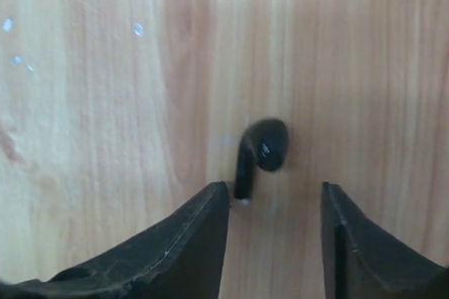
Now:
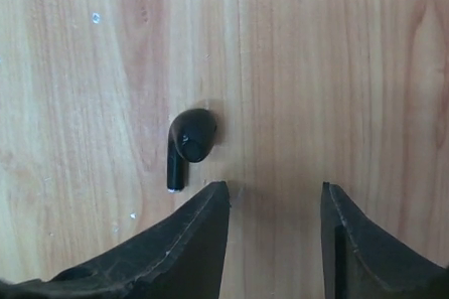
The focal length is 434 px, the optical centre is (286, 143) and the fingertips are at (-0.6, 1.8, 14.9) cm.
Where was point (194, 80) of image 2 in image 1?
[235, 95]
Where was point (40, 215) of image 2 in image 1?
[64, 228]
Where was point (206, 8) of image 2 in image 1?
[253, 25]
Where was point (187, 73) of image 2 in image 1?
[229, 88]
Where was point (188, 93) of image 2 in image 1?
[228, 107]
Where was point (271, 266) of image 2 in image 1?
[298, 279]
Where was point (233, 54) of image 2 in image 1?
[276, 71]
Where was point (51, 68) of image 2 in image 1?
[87, 79]
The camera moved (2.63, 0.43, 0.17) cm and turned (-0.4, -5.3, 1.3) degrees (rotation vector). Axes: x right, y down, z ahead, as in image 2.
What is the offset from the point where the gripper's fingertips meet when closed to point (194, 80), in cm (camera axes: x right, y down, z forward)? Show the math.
In image 1: (235, 95)
Lens distortion: small
With the camera's turn undone = (235, 95) rotated by (0.4, 5.3, -1.3) degrees = (274, 93)
Shift in x = 274 - 194 = 80 px
Pixels from centre = 274 - 286 = -12 px
Depth = (focal length * move right - pixels from centre * move ahead) / shift = (434 * 2.63 - (-12) * 0.17) / 80 = (1141.42 - (-2.04)) / 80 = 1143.46 / 80 = 14.3 cm
Right of the camera = (x - centre x) * depth / focal length = (194 - 286) * 14.3 / 434 = -3.0 cm
Down from the camera = (y - centre y) * depth / focal length = (80 - 143) * 14.3 / 434 = -2.1 cm
Offset = (right, down, depth) - fingertips = (-3.0, -2.1, 14.3) - (-0.6, 1.8, 14.9) = (-2.4, -3.9, -0.6) cm
Between the fingers? no
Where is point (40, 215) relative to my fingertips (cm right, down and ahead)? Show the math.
In image 1: (64, 228)
Lens distortion: small
With the camera's turn undone = (64, 228) rotated by (0.4, 5.3, -1.3) degrees = (115, 226)
Shift in x = 115 - 40 = 75 px
Pixels from centre = 115 - 286 = -171 px
Depth = (focal length * move right - pixels from centre * move ahead) / shift = (434 * 2.63 - (-171) * 0.17) / 75 = (1141.42 - (-29.07)) / 75 = 1170.49 / 75 = 15.6 cm
Right of the camera = (x - centre x) * depth / focal length = (40 - 286) * 15.6 / 434 = -8.8 cm
Down from the camera = (y - centre y) * depth / focal length = (215 - 143) * 15.6 / 434 = 2.6 cm
Offset = (right, down, depth) - fingertips = (-8.8, 2.6, 15.6) - (-0.6, 1.8, 14.9) = (-8.2, 0.8, 0.7) cm
Between the fingers? no
